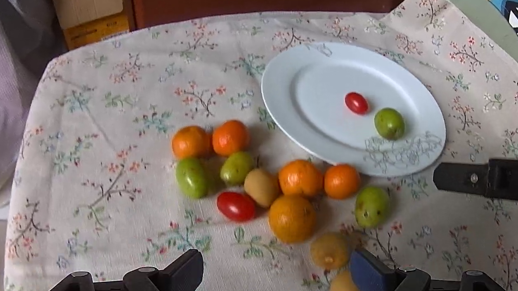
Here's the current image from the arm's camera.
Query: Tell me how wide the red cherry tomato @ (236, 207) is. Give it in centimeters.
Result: 2.8 cm
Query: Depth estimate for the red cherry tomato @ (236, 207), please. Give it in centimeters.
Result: 21.8 cm
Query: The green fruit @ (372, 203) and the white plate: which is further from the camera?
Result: the white plate
